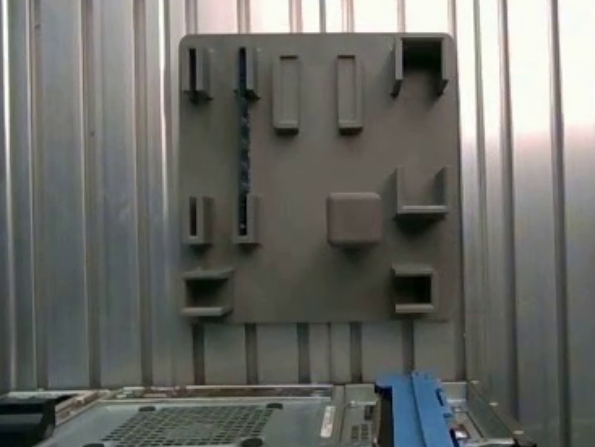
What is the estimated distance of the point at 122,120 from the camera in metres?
0.509

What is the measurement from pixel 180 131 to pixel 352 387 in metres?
0.230

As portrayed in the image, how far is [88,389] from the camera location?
501mm

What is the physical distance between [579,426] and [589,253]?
0.133 m

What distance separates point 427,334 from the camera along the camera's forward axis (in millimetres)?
476

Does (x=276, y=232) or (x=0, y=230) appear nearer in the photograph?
(x=276, y=232)

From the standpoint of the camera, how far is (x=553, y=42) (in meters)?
0.480

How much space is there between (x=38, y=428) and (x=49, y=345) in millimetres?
157

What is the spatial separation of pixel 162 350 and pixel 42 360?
91 millimetres

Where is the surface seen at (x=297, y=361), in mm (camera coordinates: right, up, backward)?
(1, -105, -486)

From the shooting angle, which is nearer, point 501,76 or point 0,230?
point 501,76

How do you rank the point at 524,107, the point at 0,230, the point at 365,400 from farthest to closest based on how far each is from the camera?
the point at 0,230, the point at 524,107, the point at 365,400

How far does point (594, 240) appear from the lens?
0.466 m

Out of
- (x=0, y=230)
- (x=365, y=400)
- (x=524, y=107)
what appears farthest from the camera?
(x=0, y=230)

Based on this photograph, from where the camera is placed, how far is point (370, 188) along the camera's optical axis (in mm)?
477

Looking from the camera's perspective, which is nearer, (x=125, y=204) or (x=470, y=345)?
(x=470, y=345)

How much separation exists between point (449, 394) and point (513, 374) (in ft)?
0.177

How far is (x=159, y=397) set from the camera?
0.445 meters

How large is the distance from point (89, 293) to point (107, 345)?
4.1 cm

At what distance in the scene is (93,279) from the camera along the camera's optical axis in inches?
19.90

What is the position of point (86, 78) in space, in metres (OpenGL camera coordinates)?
(-0.158, 0.109, -0.515)

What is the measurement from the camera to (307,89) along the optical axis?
0.484 m

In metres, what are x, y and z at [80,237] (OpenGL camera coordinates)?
(-0.162, -0.011, -0.508)
